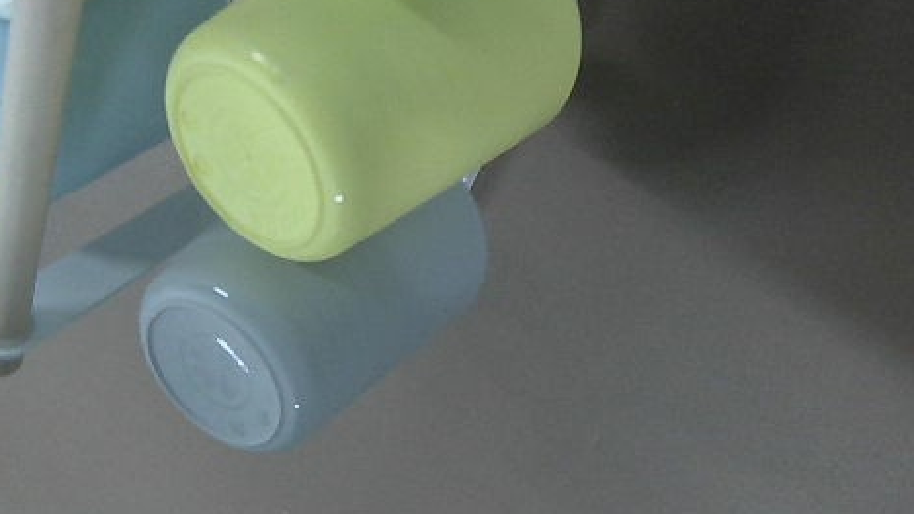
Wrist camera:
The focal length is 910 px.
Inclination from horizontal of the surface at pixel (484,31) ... 65°
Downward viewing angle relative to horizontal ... 50°
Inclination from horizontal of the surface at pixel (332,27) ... 66°
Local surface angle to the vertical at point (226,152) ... 86°
